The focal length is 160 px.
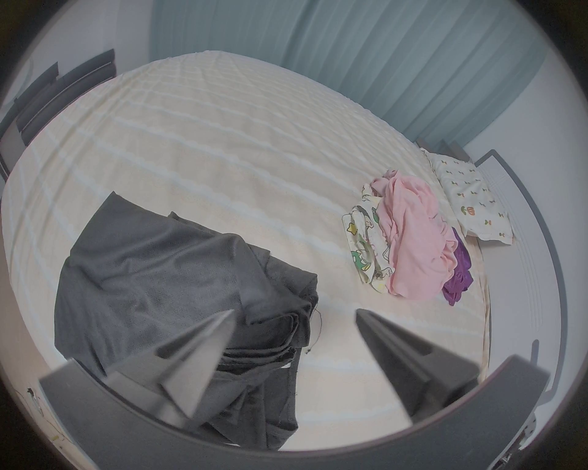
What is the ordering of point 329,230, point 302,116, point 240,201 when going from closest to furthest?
point 240,201, point 329,230, point 302,116

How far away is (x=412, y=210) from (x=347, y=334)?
22.1 cm

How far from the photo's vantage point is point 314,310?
0.19 metres

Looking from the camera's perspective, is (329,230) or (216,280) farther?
(329,230)

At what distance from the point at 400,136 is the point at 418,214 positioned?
88.7 cm

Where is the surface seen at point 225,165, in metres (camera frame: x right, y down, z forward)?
(-0.109, -0.113, 0.232)

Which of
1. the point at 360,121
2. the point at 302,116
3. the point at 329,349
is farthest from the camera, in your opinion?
the point at 360,121

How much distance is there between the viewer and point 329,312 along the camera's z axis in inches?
7.54

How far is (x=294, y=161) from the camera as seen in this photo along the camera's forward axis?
0.947 ft

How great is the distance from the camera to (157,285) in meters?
0.12

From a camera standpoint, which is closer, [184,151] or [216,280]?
[216,280]

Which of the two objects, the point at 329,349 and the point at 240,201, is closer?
the point at 329,349

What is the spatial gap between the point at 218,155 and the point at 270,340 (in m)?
0.28

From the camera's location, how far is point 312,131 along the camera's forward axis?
1.215 feet

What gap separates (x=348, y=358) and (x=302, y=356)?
0.07 metres

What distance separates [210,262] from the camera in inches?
5.99

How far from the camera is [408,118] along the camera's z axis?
0.91 meters

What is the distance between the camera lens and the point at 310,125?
14.96 inches

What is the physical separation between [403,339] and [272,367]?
0.14 metres

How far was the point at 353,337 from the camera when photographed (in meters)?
0.19

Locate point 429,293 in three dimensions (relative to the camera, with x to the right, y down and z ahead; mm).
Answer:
(206, 88, 186)

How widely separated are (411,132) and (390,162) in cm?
105.3

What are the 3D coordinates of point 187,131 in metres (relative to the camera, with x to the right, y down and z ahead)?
(-0.203, -0.199, 0.236)
